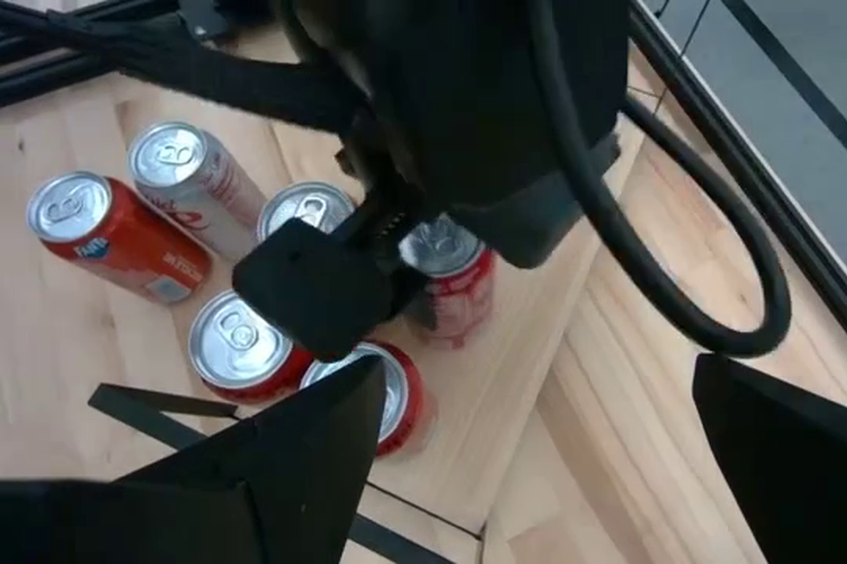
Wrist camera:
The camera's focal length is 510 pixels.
What's the can at pixel <91, 221>'s width? Use a full sentence. The estimated width of the can at pixel <91, 221> is 6.4cm.
Estimate how far from the lens the can at pixel <91, 221> is. Use a full sentence. From the lens, the can at pixel <91, 221> is about 33.7cm away.
